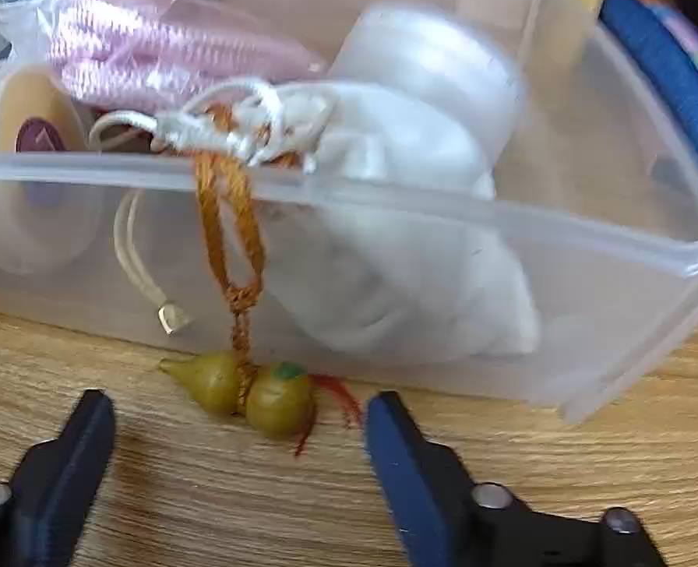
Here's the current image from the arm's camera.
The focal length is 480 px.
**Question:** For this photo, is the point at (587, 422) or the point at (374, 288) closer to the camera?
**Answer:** The point at (374, 288).

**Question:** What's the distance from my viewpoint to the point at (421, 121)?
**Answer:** The point at (421, 121) sits about 109mm away.

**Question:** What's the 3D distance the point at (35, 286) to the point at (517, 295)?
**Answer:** Estimated: 119mm.

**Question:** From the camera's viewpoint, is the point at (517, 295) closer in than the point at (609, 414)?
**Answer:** Yep.

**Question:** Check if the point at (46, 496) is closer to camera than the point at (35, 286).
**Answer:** Yep.

